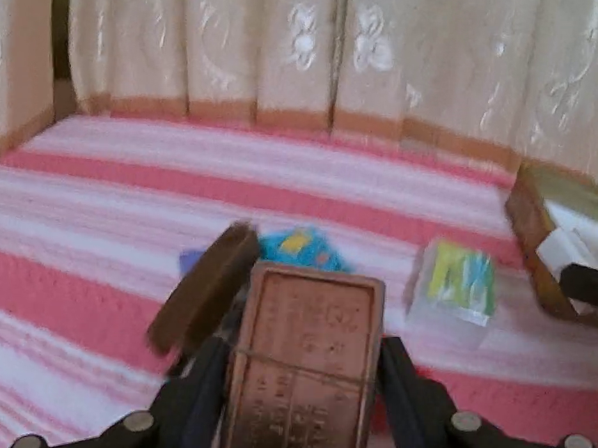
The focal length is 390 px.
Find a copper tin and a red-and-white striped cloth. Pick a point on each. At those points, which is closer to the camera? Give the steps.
Copper tin: at (301, 386), depth ≈ 10.4 cm
Red-and-white striped cloth: at (2, 320), depth ≈ 18.9 cm
Comparison: 10.4 < 18.9
Answer: copper tin
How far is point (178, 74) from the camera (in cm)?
45.9
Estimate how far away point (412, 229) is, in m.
0.326
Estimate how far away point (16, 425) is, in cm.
14.0
